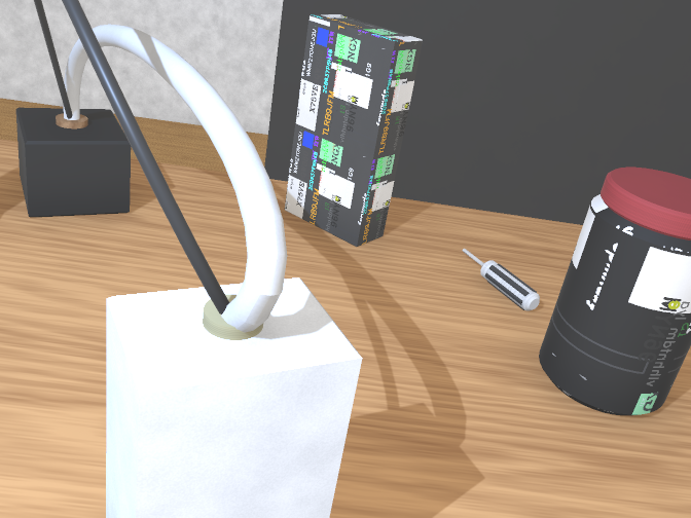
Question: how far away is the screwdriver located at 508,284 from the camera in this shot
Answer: About 552 mm.

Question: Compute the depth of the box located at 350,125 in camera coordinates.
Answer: Roughly 566 mm from the viewpoint.

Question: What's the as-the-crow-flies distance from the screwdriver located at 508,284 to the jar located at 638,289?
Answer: 157 mm or so.

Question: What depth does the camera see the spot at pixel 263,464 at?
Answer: 238 mm from the camera.

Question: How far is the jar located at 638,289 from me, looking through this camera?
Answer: Its depth is about 400 mm.

